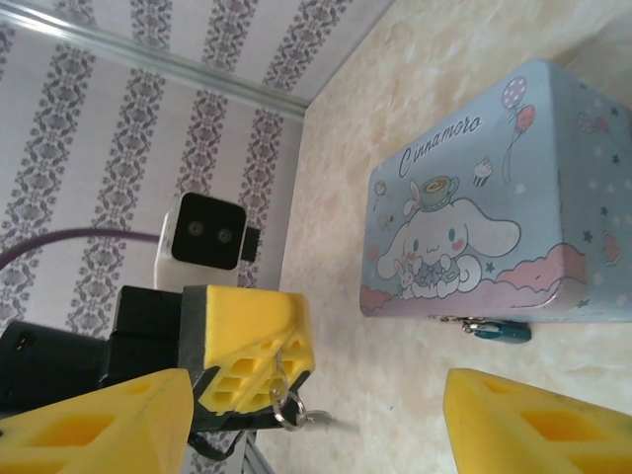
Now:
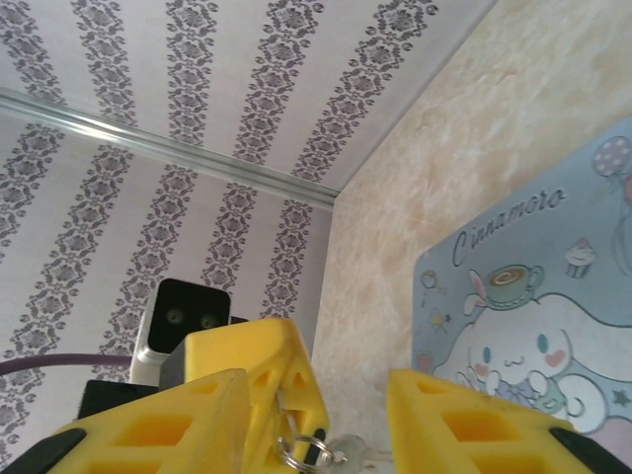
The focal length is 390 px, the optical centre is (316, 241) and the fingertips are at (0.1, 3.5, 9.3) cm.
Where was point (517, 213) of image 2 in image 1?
[448, 135]
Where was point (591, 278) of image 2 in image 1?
[486, 187]
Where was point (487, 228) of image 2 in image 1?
[426, 146]
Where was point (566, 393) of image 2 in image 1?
[460, 267]
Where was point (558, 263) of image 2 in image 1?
[469, 175]
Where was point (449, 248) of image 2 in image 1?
[397, 162]
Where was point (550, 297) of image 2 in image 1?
[460, 201]
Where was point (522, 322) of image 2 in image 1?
[441, 220]
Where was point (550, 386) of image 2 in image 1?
[452, 264]
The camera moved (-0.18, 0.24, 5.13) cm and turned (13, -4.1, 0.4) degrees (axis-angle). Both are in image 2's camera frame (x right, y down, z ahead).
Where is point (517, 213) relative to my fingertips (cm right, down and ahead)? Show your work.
Match in image 1: (448, 135)
Lens distortion: small
Corrected for the turn = (448, 135) rotated by (-13, 4.1, -0.4) degrees = (474, 223)
Disparity in x = 474 - 517 = -43 px
Pixels from centre = 474 - 316 = 158 px
Depth = (focal length * move right - pixels from centre * move ahead) / disparity = (390 * (-0.18) - 158 * 5.13) / (-43) = (-70.2 - 810.54) / (-43) = -880.74 / (-43) = 20.5 cm
Right of the camera = (x - centre x) * depth / focal length = (517 - 316) * 20.5 / 390 = 10.6 cm
Down from the camera = (y - centre y) * depth / focal length = (213 - 241) * 20.5 / 390 = -1.5 cm
From the fingertips = (right, down, depth) - fingertips = (10.6, -1.5, 20.5) - (0.1, 3.5, 9.3) = (10.5, -5.0, 11.2) cm
Between the fingers? no
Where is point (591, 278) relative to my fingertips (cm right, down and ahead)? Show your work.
Match in image 1: (486, 187)
Lens distortion: small
Corrected for the turn = (486, 187) rotated by (-13, 4.1, -0.4) degrees = (519, 274)
Disparity in x = 519 - 591 = -72 px
Pixels from centre = 519 - 316 = 203 px
Depth = (focal length * move right - pixels from centre * move ahead) / disparity = (390 * (-0.18) - 203 * 5.13) / (-72) = (-70.2 - 1041.39) / (-72) = -1111.59 / (-72) = 15.4 cm
Right of the camera = (x - centre x) * depth / focal length = (591 - 316) * 15.4 / 390 = 10.9 cm
Down from the camera = (y - centre y) * depth / focal length = (278 - 241) * 15.4 / 390 = 1.5 cm
From the fingertips = (right, down, depth) - fingertips = (10.9, 1.5, 15.4) - (0.1, 3.5, 9.3) = (10.8, -2.0, 6.1) cm
Between the fingers? no
